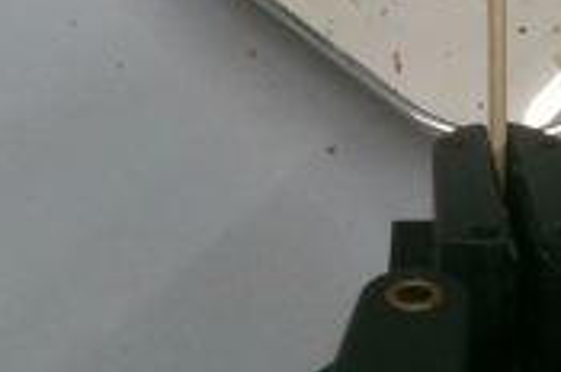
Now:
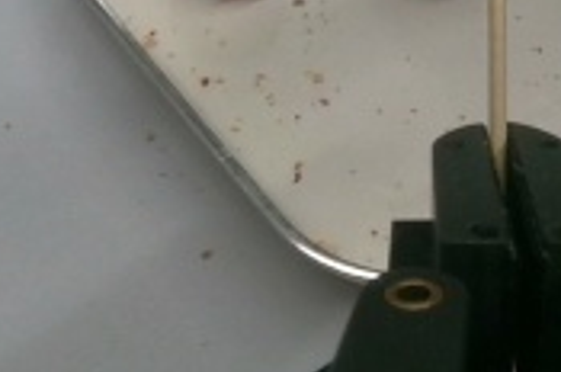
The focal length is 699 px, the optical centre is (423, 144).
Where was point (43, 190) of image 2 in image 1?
[169, 116]
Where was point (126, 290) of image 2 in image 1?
[268, 191]
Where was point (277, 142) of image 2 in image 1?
[371, 38]
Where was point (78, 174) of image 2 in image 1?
[196, 97]
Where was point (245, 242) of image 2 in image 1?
[363, 133]
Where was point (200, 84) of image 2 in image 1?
out of view
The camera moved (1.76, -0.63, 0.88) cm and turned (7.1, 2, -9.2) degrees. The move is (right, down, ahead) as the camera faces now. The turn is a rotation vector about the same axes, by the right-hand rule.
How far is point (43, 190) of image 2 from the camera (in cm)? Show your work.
Match in image 1: (169, 116)
Lens distortion: small
Without the rotation = (169, 116) rotated by (-7.1, -2, 9.2) degrees = (142, 160)
Disparity in x = 142 − 43 = 99 px
Pixels from centre = 142 − 423 = -281 px
Depth = (focal length × move right − pixels from centre × move ahead) ÷ disparity = (699 × 1.76 − (-281) × 0.88) ÷ 99 = (1230.24 − (-247.28)) ÷ 99 = 1477.52 ÷ 99 = 14.9 cm
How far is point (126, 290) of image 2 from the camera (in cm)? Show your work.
Match in image 1: (268, 191)
Lens distortion: small
Without the rotation = (268, 191) rotated by (-7.1, -2, 9.2) degrees = (227, 251)
Disparity in x = 227 − 126 = 101 px
Pixels from centre = 227 − 423 = -196 px
Depth = (focal length × move right − pixels from centre × move ahead) ÷ disparity = (699 × 1.76 − (-196) × 0.88) ÷ 101 = (1230.24 − (-172.48)) ÷ 101 = 1402.72 ÷ 101 = 13.9 cm
